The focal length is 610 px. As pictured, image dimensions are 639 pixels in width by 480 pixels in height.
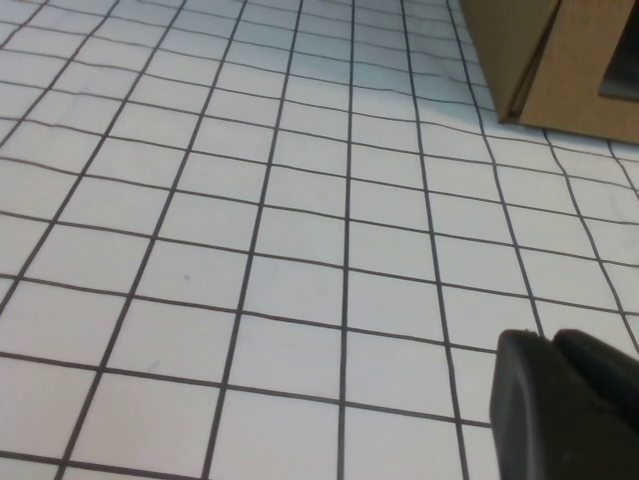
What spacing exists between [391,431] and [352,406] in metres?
0.017

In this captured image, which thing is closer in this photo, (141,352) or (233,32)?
(141,352)

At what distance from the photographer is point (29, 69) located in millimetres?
375

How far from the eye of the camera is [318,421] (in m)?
0.228

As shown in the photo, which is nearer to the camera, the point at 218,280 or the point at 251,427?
the point at 251,427

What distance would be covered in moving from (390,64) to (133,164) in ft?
0.733

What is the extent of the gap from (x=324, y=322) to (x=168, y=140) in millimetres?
151

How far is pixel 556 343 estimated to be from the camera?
110 millimetres

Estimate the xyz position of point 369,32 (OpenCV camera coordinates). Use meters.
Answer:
(0.039, -0.173, 0.496)

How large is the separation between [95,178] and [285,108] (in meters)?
0.132

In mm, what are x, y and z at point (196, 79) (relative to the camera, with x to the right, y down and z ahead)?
(-82, -108, 398)

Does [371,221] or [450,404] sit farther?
[371,221]

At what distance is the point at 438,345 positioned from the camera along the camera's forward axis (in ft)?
0.866

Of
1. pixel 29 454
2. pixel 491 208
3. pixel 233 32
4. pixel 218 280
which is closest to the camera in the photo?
pixel 29 454

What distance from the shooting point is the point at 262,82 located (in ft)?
1.343

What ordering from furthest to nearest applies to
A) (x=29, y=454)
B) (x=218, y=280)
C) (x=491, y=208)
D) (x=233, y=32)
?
(x=233, y=32)
(x=491, y=208)
(x=218, y=280)
(x=29, y=454)

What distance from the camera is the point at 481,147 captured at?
392 mm

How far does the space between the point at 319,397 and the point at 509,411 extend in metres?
0.137

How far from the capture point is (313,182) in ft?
1.103

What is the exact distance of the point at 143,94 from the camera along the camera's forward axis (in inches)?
14.77

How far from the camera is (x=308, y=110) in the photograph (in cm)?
39.2

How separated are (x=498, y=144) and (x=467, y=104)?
49 millimetres

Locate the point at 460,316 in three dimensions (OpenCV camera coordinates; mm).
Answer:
(64, 32, 279)
